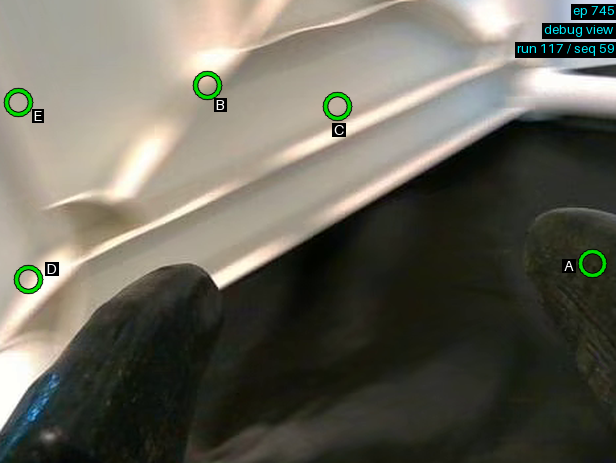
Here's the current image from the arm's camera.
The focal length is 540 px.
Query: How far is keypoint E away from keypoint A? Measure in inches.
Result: 7.6 inches
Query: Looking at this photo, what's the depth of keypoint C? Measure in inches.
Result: 11.7 inches
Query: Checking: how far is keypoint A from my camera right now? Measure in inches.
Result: 3.2 inches
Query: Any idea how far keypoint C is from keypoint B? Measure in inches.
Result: 3.1 inches
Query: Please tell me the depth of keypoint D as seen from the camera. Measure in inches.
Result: 8.5 inches
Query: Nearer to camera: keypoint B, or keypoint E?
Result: keypoint E
